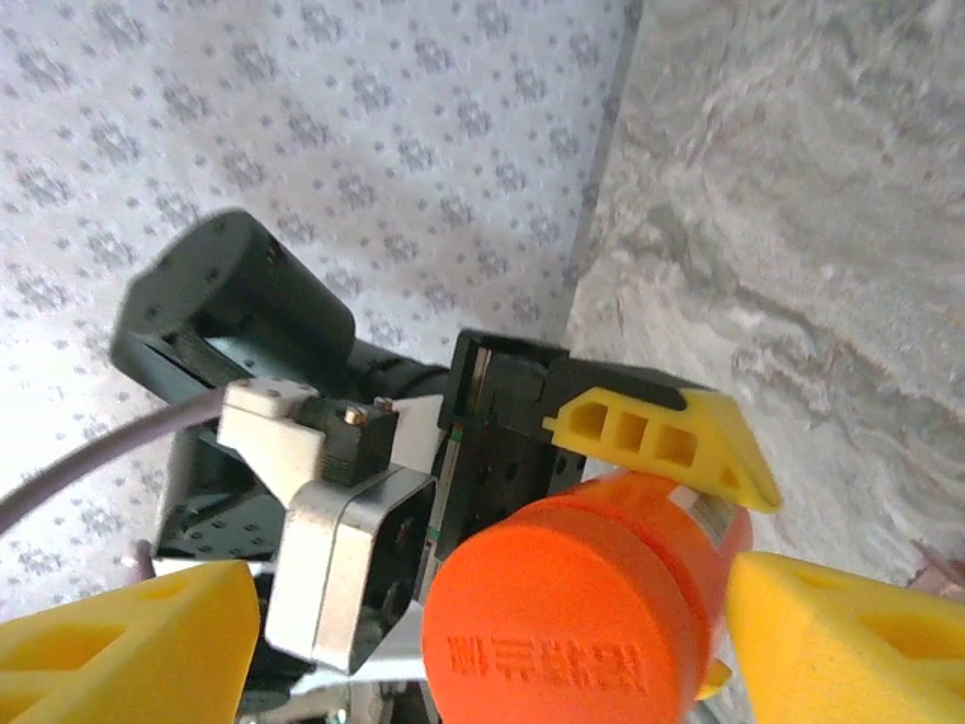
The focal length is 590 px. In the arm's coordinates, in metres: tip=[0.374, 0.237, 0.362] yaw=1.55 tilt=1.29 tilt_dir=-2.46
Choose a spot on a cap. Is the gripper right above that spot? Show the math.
Cap: at (566, 632)
Going straight down, the gripper lands at: (589, 584)
Gap right in the image ≈ -0.006 m
Gap up in the image ≈ -0.008 m
Image right, in the arm's axes = (cos(yaw), sin(yaw)) = (cos(1.55), sin(1.55)) = (0.021, 1.000)
Image up, in the arm's axes = (-sin(yaw), cos(yaw)) = (-1.000, 0.021)
Move = gap right × image right + gap up × image up = -0.006 × (0.021, 1.000) + (-0.008) × (-1.000, 0.021) = (0.008, -0.006) m
New position = tip + move = (0.374, 0.237) + (0.008, -0.006) = (0.382, 0.231) m
Length of the move = √(0.008² + (-0.006)²) = 0.010 m
Lined up (within 0.02 m)? 0.010 < 0.02, so yes
